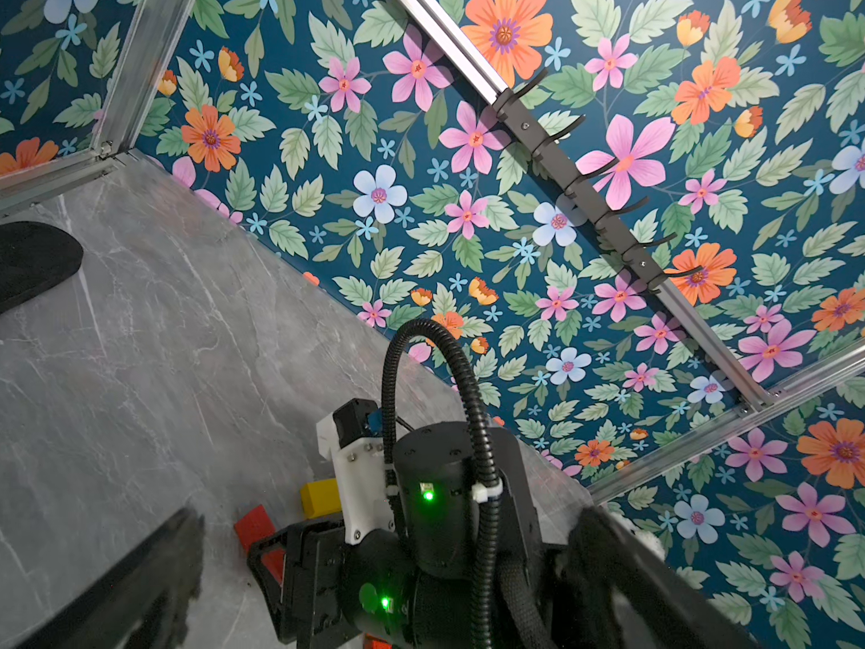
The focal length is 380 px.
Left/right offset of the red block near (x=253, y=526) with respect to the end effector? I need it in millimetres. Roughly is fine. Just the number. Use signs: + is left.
+124

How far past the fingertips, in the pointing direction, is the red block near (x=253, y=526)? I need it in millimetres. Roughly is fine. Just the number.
155

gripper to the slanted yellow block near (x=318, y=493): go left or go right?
left

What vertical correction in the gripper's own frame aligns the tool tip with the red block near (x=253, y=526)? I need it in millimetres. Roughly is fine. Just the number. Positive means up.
-220

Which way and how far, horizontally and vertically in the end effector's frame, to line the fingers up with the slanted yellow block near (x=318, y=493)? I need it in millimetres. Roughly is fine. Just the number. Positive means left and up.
(+81, -251)

